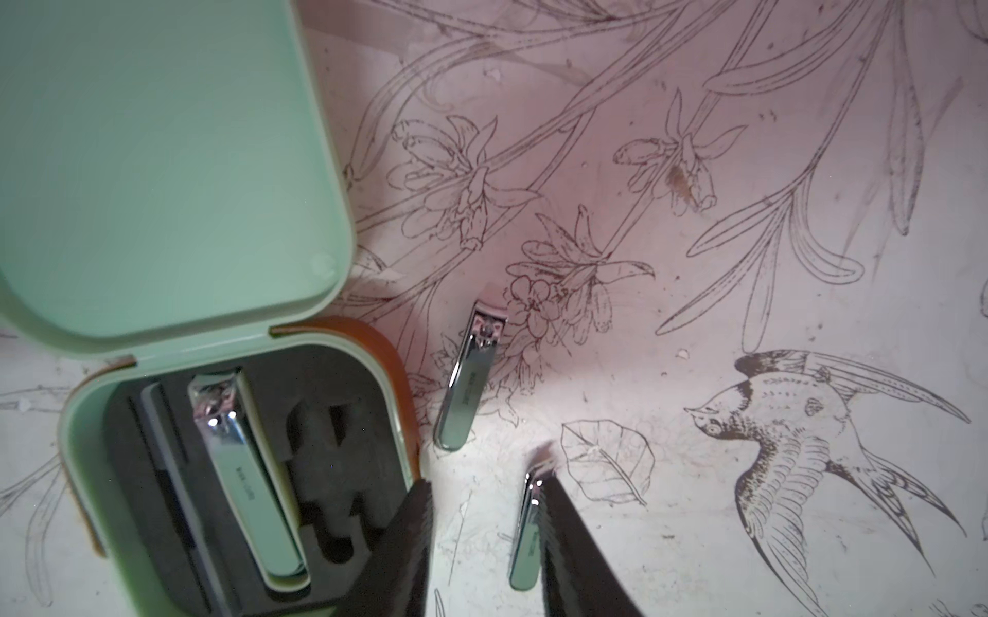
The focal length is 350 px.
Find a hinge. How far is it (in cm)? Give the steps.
Location: (204, 347)
Edges: (135, 359), (269, 336)
Size in pixels = √((269 − 135)² + (359 − 336)²) = 136 px
True size ≈ 4.3 cm
Distance from the camera = focal length × true size / size in pixels = 350 × 4.3 / 136 = 11.1 cm
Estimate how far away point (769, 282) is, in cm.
13.2
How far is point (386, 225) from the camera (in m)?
0.121
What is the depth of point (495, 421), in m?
0.137
